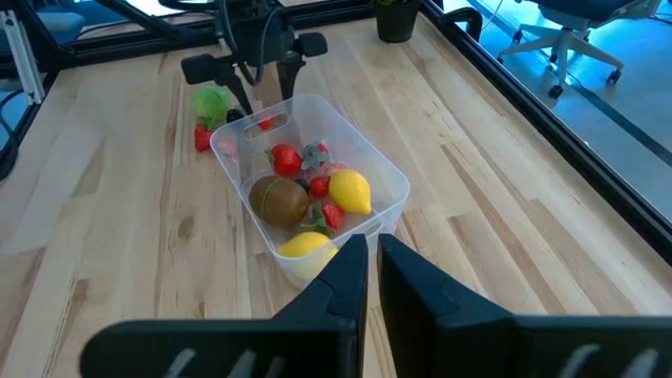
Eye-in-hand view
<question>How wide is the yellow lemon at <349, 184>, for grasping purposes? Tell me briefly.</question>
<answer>The yellow lemon at <349, 184> is roughly 1.6 inches across.</answer>
